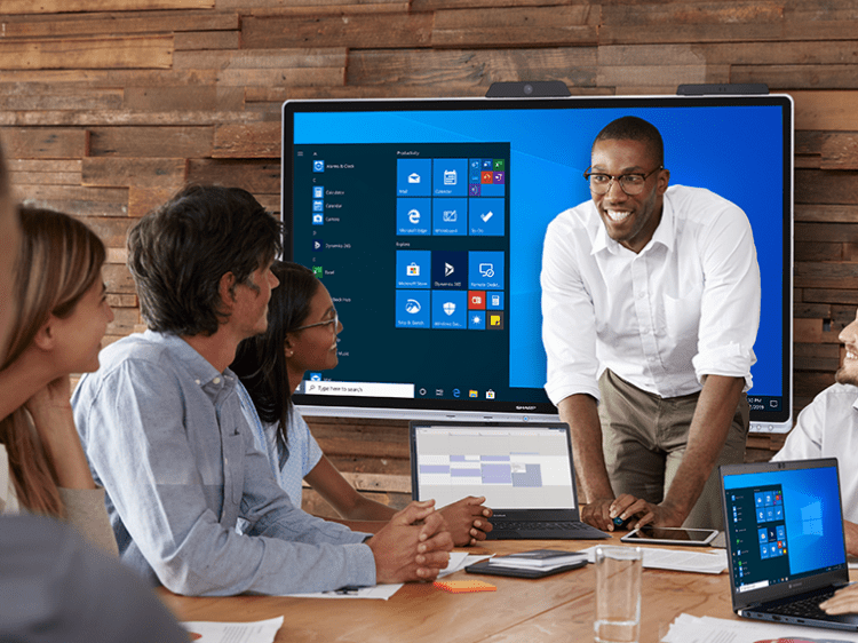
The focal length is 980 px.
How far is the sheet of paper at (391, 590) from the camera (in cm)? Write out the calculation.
Edge pixels: (284, 595), (492, 555)
Real size ≈ 35.6 cm
Apparent size = √((492 - 284)² + (595 - 555)²) = 212 px
Distance from the camera = focal length · real size / apparent size = 980 · 35.6 / 212 = 164.6 cm
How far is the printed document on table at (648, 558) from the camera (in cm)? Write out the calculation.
Edge pixels: (587, 558), (727, 562)
Real size ≈ 27.6 cm
Apparent size = √((727 - 587)² + (562 - 558)²) = 140 px
Distance from the camera = focal length · real size / apparent size = 980 · 27.6 / 140 = 193.2 cm
